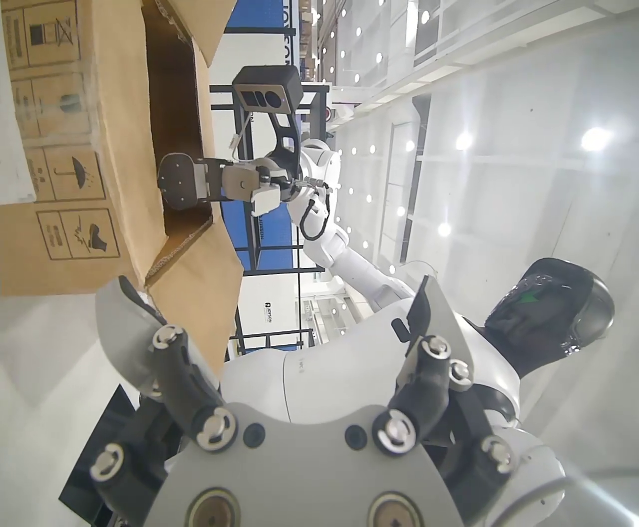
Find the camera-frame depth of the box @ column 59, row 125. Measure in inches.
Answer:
5.0 inches
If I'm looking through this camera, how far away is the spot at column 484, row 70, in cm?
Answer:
388.5 centimeters
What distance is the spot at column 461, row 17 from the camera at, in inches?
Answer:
140.3 inches
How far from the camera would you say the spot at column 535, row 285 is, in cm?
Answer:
48.9 centimeters
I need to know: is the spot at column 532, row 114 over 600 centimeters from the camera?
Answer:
no
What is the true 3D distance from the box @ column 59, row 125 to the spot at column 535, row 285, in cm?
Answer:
74.8 centimeters
